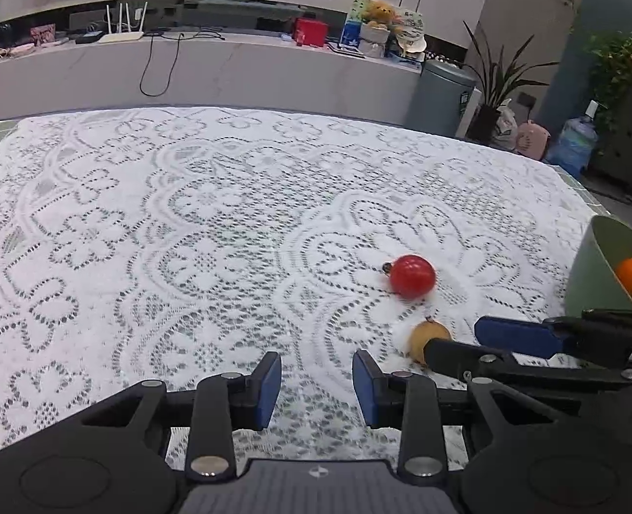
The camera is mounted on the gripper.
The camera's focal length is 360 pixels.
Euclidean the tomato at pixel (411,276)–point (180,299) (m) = 0.15
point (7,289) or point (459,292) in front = point (7,289)
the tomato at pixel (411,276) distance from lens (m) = 0.24
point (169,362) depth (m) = 0.18
